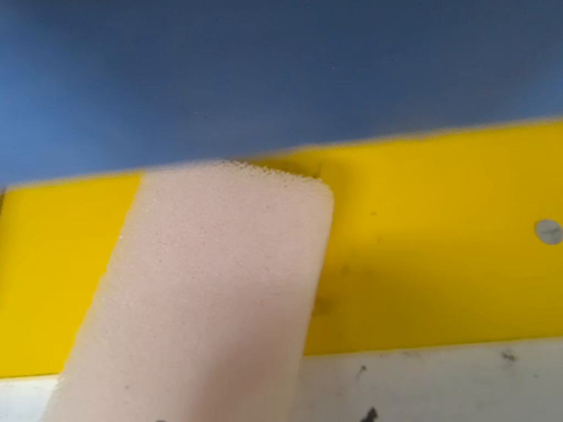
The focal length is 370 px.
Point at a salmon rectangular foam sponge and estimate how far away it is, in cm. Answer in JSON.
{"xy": [189, 346], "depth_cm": 11.4}
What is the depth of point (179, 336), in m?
0.115
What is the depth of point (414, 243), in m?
0.145
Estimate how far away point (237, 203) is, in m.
0.127
